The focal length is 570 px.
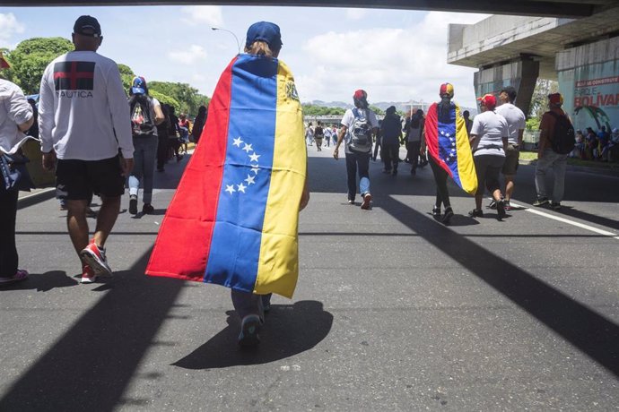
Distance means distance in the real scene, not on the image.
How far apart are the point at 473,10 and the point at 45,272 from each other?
13.2 m

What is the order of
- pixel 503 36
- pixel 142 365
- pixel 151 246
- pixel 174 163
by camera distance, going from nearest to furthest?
pixel 142 365, pixel 151 246, pixel 174 163, pixel 503 36

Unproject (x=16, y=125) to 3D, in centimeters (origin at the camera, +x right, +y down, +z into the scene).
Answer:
(-229, -63, 448)

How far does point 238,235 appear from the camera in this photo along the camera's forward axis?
10.1 ft

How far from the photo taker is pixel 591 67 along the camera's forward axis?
963 inches

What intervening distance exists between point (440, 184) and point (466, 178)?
347 mm

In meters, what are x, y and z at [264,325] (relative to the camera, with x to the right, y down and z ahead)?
(-0.29, 0.76, 3.65)

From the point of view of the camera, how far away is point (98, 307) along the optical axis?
13.0 ft

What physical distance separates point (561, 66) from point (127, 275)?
87.4 feet

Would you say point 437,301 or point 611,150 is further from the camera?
point 611,150

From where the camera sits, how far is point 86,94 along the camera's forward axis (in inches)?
170

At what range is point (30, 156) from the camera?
11289mm

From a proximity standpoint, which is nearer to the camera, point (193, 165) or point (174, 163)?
point (193, 165)

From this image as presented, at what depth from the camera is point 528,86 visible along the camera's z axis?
3306cm

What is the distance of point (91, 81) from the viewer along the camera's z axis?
432cm

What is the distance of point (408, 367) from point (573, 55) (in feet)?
87.3

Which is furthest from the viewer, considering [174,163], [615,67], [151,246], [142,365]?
[615,67]

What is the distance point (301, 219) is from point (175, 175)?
7.29m

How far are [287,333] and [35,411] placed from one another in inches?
57.7

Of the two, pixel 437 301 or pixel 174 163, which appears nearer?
pixel 437 301

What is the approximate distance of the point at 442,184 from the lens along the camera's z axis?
755 centimetres

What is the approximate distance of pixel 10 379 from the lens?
284cm

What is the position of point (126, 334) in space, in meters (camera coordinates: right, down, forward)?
(-1.10, 0.78, 3.46)
